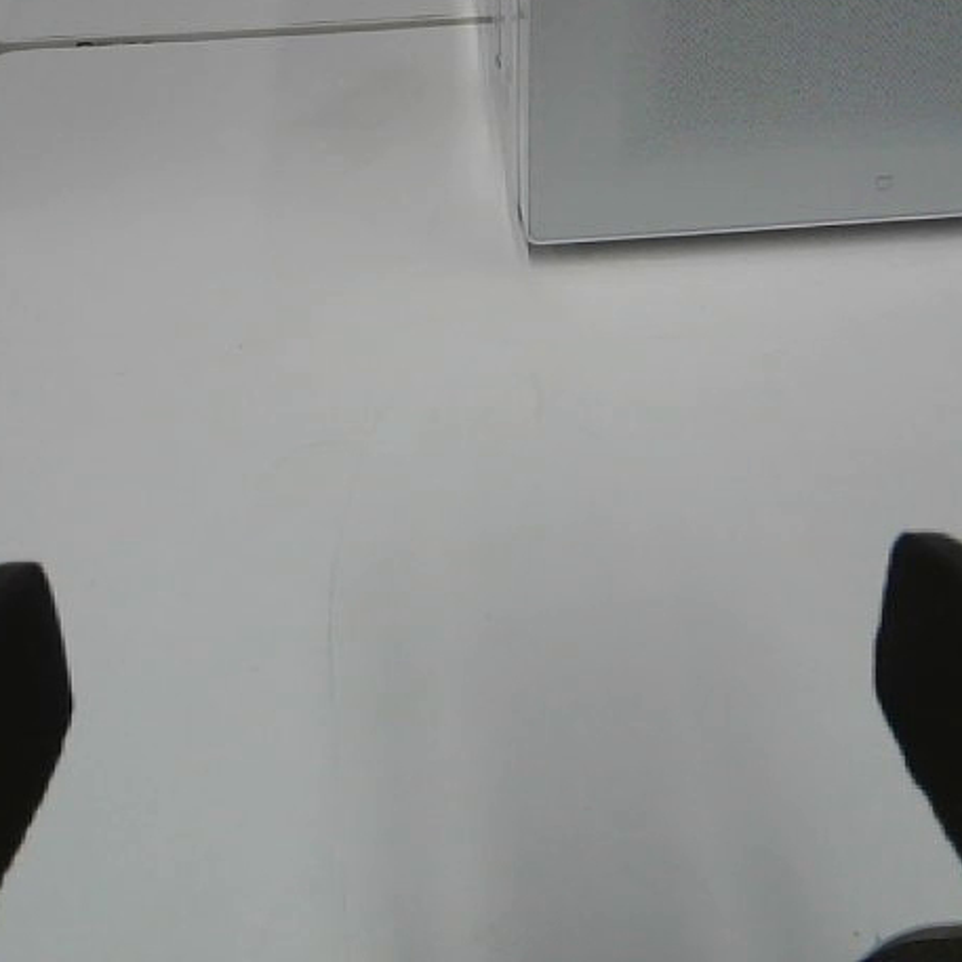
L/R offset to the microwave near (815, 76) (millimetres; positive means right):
156
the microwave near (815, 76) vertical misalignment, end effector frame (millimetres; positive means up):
46
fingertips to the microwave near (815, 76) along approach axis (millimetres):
380
